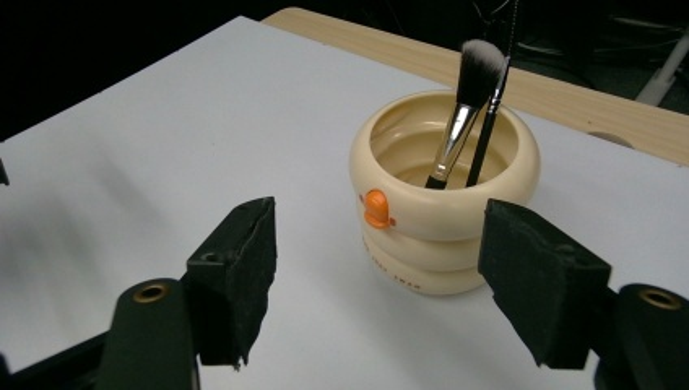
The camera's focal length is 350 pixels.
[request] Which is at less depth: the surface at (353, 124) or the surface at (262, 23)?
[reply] the surface at (353, 124)
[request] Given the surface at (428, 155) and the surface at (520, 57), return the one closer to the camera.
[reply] the surface at (428, 155)
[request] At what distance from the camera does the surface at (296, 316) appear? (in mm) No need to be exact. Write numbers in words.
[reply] two hundred forty-two millimetres
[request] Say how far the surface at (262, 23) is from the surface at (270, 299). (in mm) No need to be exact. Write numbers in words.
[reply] five hundred sixteen millimetres
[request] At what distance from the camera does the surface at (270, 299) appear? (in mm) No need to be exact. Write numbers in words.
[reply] two hundred fifty-two millimetres
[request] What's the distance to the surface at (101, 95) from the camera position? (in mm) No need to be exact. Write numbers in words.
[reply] four hundred eighty-six millimetres
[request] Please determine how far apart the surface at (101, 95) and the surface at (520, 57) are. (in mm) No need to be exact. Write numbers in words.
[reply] one thousand five hundred forty-one millimetres
